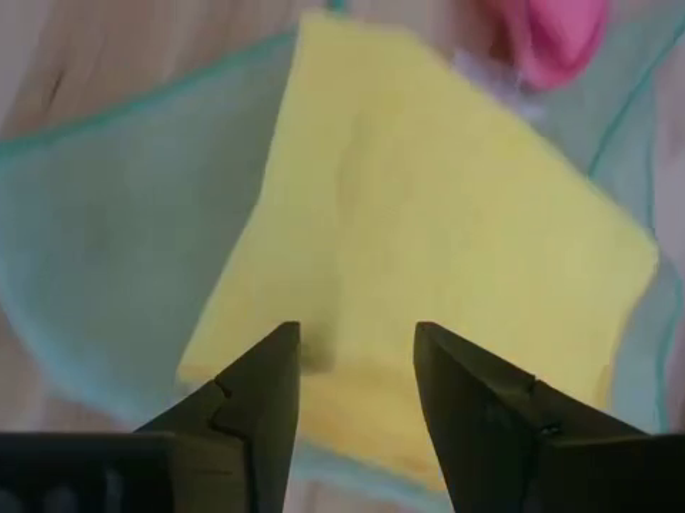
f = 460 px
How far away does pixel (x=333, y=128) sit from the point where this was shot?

The camera is 16.3 cm from pixel (x=333, y=128).

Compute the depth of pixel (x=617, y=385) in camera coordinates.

Pixel (x=617, y=385) sits about 27.2 cm away.

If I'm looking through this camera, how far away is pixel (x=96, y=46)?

That's 16.1 cm.

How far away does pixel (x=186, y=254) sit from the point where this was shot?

The depth is 16.8 cm.

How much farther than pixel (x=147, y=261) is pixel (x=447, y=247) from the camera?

Just about 2.5 cm.

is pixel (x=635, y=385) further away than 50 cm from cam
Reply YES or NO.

NO.

